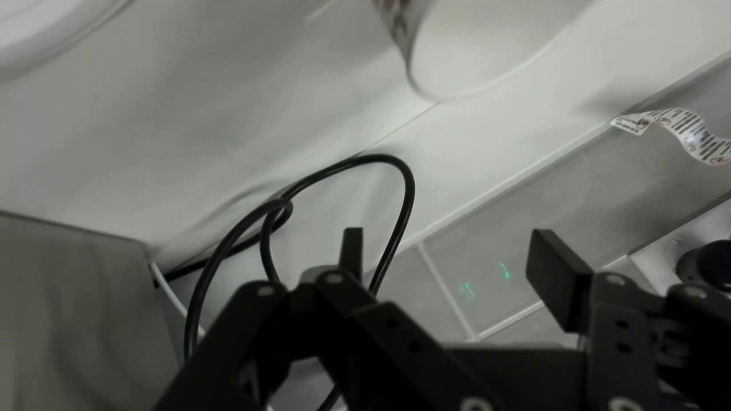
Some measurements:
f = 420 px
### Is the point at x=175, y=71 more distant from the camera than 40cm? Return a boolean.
false

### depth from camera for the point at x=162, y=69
It's about 23.3cm away.

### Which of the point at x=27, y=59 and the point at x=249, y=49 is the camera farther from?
I think the point at x=249, y=49.

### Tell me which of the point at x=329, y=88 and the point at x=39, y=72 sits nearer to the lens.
The closer one is the point at x=39, y=72.

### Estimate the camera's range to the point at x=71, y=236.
Close to 32.2cm.

